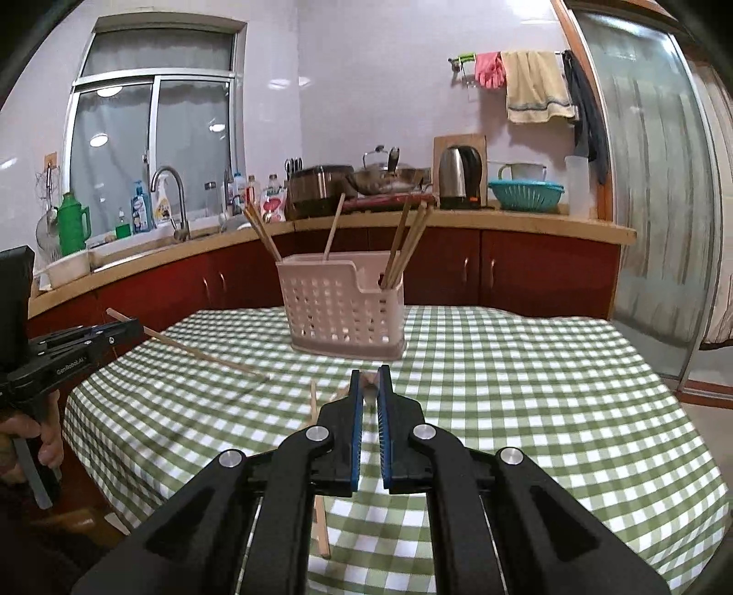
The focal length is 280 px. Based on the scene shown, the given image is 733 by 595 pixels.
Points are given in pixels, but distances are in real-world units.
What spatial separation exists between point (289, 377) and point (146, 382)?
0.265m

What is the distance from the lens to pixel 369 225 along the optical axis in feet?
2.789

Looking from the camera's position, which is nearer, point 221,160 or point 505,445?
point 505,445

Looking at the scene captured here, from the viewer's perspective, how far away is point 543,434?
0.738ft

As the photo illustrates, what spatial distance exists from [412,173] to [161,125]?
147.2 cm

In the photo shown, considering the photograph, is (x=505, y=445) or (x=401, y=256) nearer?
(x=505, y=445)

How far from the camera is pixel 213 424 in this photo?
280mm

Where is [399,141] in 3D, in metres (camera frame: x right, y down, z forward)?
(0.160, -0.854, 1.246)

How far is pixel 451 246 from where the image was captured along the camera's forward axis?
2.364 feet

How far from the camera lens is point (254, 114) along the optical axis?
1314 millimetres

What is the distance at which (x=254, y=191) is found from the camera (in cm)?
127.4

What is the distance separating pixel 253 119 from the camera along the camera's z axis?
131.9 centimetres

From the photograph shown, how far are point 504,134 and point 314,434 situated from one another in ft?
4.343

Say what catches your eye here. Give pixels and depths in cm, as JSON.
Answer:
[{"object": "basket", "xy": [344, 316], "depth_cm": 39.3}]

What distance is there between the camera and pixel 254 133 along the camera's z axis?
1.359m

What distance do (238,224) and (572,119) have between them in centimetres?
143.8

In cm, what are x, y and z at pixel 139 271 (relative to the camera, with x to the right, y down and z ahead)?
(-66.0, -11.0, 60.5)
